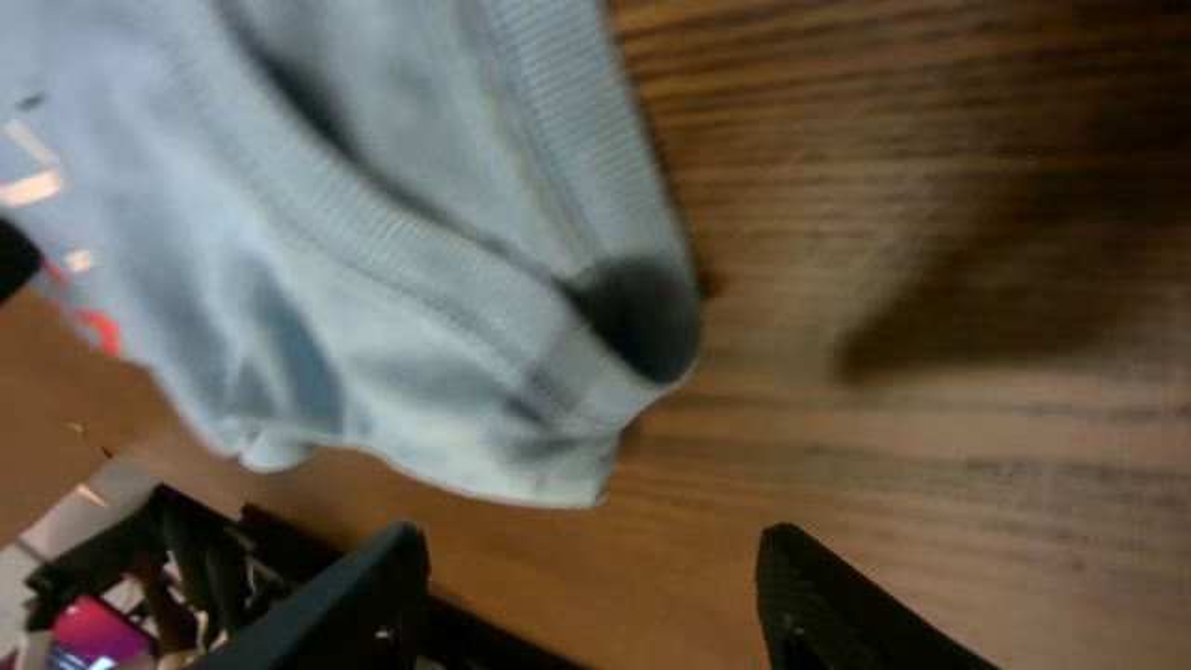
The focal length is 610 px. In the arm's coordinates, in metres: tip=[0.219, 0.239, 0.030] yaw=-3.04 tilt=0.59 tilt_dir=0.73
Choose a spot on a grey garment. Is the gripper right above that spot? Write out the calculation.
Grey garment: pixel (354, 216)
Where the gripper would land: (688, 383)
Gap right in the picture ≈ -0.049 m
Gap up in the picture ≈ 0.039 m
Picture right, in the arm's axes = (cos(yaw), sin(yaw)) = (cos(-3.04), sin(-3.04)) = (-0.995, -0.101)
Picture up, in the arm's axes = (-sin(yaw), cos(yaw)) = (0.101, -0.995)
Move = gap right * picture right + gap up * picture up = -0.049 * (-0.995, -0.101) + 0.039 * (0.101, -0.995) = (0.053, -0.034) m
Goal = tip + move = (0.219, 0.239) + (0.053, -0.034) = (0.272, 0.205) m
Distance to move = sqrt(0.053^2 + (-0.034)^2) = 0.063 m
Lined up (within 0.02 m)? 0.063 >= 0.02, so no
